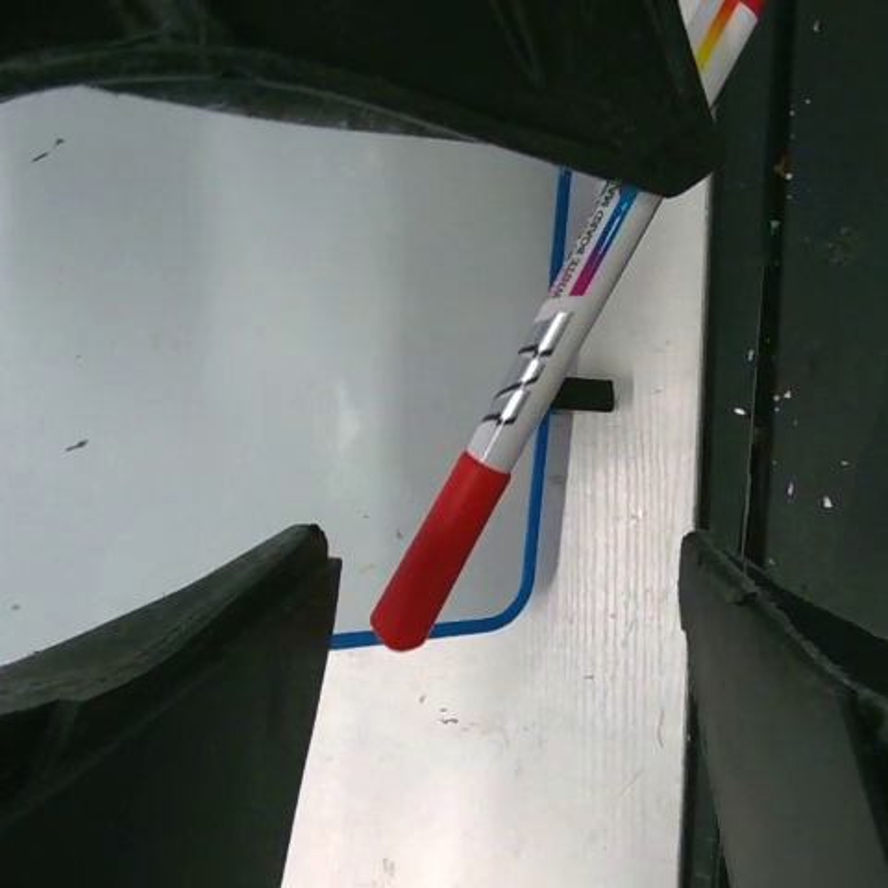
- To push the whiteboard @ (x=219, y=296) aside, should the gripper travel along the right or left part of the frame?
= left
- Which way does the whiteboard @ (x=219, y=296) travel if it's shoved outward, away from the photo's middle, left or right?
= left
